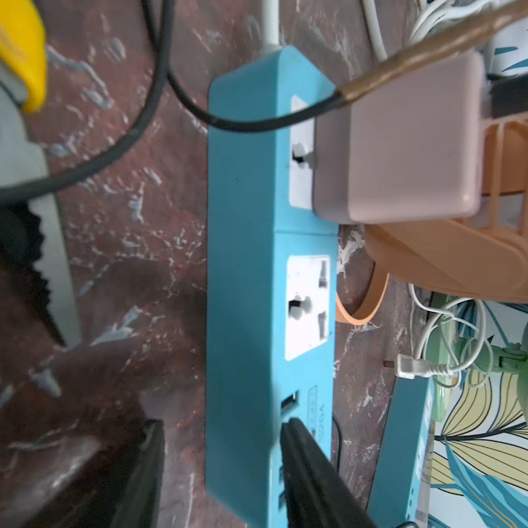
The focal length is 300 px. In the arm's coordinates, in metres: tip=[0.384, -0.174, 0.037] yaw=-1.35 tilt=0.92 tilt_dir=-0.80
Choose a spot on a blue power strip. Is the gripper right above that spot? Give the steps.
Blue power strip: at (271, 380)
Spot straight below the gripper: (181, 409)
Error right in the image: about 0.013 m
Error up in the image: about 0.015 m
Image right, in the arm's axes = (cos(yaw), sin(yaw)) = (cos(-1.35), sin(-1.35)) = (0.219, -0.976)
Image up, in the arm's axes = (-sin(yaw), cos(yaw)) = (0.976, 0.219)
Move = error right * image right + error up * image up = 0.013 * (0.219, -0.976) + 0.015 * (0.976, 0.219) = (0.017, -0.009) m
Goal = tip + move = (0.384, -0.174) + (0.017, -0.009) = (0.401, -0.183) m
Length of the move = sqrt(0.017^2 + (-0.009)^2) = 0.019 m
Lined up (within 0.02 m)? 0.019 < 0.02, so yes
